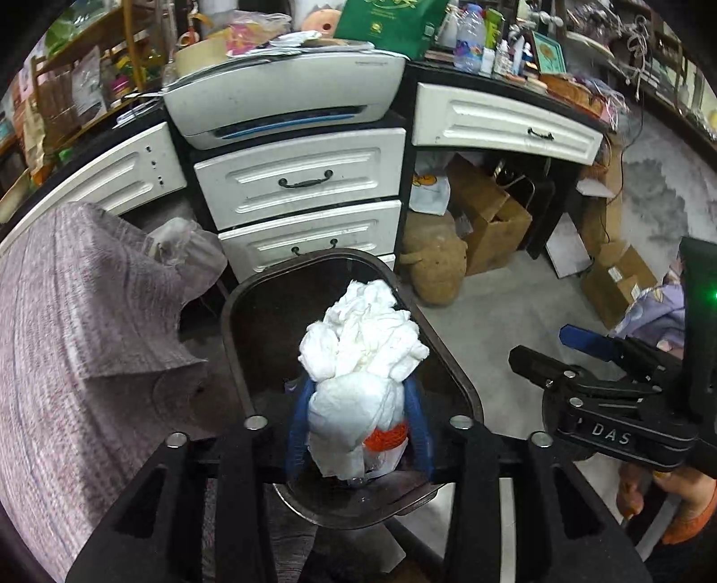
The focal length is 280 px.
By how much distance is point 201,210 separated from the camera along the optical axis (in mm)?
498

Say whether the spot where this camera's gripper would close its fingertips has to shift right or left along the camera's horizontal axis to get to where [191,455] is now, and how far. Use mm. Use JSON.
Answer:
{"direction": "left", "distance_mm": 49}

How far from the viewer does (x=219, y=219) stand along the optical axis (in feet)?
1.722

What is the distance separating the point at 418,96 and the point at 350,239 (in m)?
0.377

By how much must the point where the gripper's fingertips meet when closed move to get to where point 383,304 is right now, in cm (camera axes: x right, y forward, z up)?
(1.2, 0.0, 3.3)

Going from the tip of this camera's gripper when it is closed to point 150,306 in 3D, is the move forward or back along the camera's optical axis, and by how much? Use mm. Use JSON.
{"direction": "forward", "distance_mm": 58}

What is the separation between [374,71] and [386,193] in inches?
11.74

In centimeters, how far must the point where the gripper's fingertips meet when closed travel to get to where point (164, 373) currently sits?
13.9

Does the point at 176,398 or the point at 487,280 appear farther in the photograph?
the point at 487,280

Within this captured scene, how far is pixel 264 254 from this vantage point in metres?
0.628

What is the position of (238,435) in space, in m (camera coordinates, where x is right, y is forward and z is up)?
(-0.036, 0.068, -0.040)

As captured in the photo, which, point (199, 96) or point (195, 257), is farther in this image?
point (195, 257)

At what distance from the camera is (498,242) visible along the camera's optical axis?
0.915 metres

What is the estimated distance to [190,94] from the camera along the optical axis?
0.911 ft

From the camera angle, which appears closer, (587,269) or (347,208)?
(347,208)

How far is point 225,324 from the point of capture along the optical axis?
10.88 inches

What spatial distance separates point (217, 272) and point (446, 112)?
2.067 feet

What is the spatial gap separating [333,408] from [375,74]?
1.575 feet

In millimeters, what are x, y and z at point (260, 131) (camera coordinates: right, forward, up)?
(-175, 396, 299)

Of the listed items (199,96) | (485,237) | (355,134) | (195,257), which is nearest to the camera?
(199,96)

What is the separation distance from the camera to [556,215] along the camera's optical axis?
906mm

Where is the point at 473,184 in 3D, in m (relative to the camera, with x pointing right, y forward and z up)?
(0.407, 0.860, 0.414)

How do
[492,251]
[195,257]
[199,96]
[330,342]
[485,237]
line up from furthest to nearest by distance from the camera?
[492,251] > [485,237] > [195,257] > [199,96] > [330,342]

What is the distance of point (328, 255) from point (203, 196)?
34.6 cm

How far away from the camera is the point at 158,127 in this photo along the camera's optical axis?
312 mm

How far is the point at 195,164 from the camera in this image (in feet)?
1.353

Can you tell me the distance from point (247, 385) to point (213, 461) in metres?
0.195
